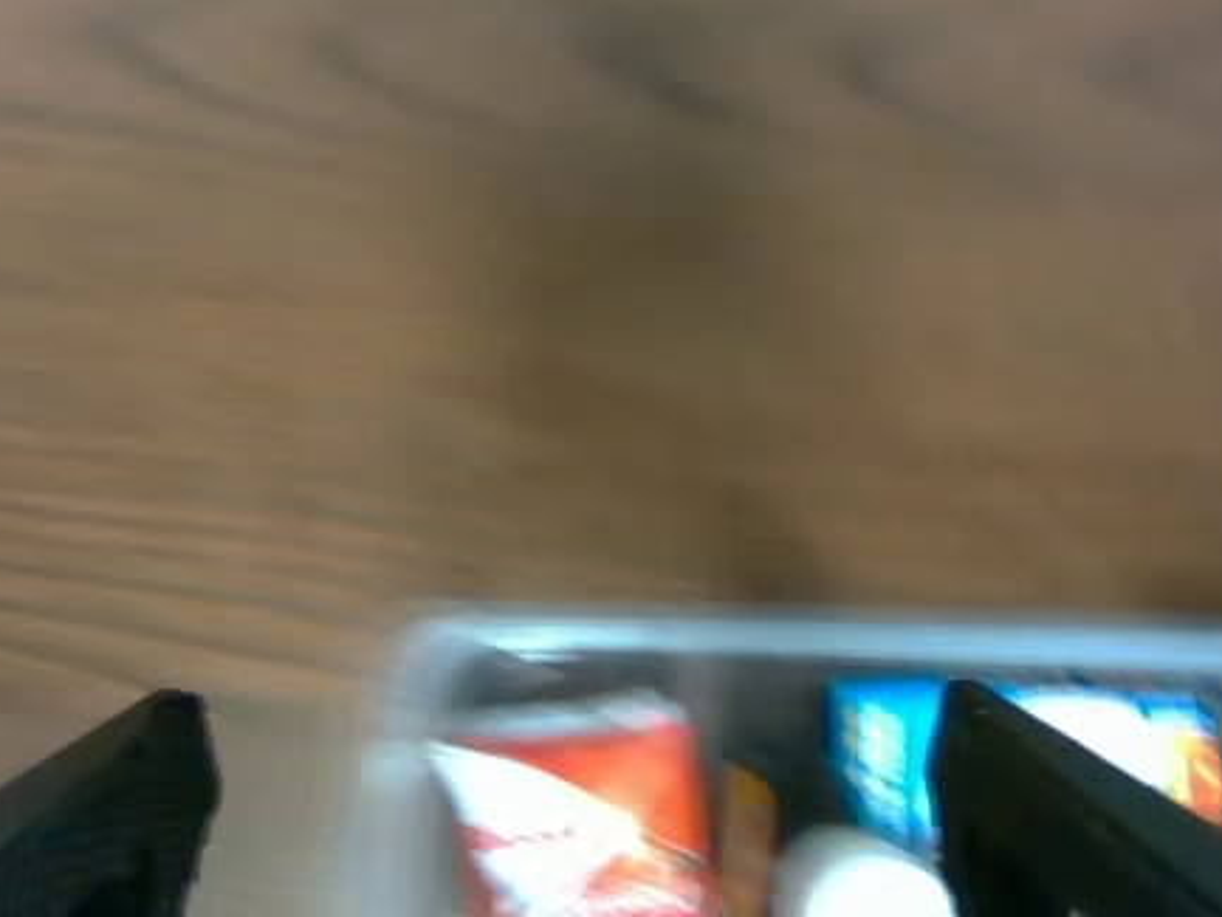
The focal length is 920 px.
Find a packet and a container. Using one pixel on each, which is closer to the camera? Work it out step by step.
Packet: at (571, 774), depth ≈ 25.5 cm
Container: at (746, 664), depth ≈ 30.4 cm
Compare the depths: 25.5 < 30.4
Closer to the camera: packet
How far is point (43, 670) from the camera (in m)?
0.301
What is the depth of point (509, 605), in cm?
30.8
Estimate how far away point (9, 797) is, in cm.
6.9
